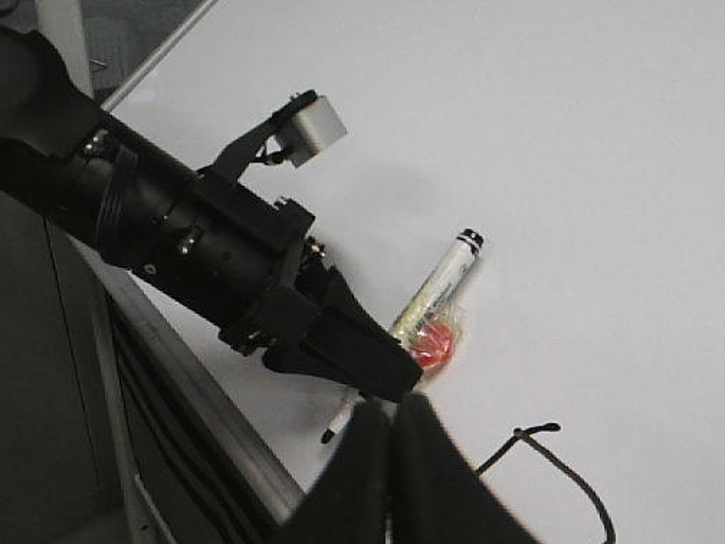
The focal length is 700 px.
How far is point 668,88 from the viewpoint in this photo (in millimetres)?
380

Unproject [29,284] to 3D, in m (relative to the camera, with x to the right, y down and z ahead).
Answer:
(-0.468, 0.017, 1.024)

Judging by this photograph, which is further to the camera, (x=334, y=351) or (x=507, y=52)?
(x=507, y=52)

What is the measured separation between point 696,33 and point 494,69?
0.12 m

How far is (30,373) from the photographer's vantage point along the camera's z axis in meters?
1.11

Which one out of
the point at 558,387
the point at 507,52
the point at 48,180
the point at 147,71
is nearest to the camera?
the point at 48,180

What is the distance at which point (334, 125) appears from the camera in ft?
1.09

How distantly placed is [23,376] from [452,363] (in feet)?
3.08

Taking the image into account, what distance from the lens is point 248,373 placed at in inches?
17.25

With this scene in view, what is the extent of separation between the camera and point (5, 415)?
3.742ft

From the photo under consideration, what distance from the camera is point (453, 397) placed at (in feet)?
1.18

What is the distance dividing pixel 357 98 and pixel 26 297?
72.0 centimetres

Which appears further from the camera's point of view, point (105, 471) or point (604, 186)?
point (105, 471)

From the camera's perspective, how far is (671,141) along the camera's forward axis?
363 mm

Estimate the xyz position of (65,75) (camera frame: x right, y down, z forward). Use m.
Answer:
(-0.120, -0.079, 0.291)

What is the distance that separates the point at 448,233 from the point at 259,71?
27.5cm

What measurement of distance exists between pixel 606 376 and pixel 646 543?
0.07 metres

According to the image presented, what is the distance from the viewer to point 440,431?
0.325 ft

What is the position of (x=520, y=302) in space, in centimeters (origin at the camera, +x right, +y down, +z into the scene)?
(8.2, 1.6, 36.5)

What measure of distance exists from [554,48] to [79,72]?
404 millimetres

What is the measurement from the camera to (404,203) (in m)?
0.44

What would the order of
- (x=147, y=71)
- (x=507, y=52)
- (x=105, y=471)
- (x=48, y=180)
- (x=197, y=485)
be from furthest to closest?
(x=105, y=471)
(x=147, y=71)
(x=197, y=485)
(x=507, y=52)
(x=48, y=180)

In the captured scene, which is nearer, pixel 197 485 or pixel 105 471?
pixel 197 485
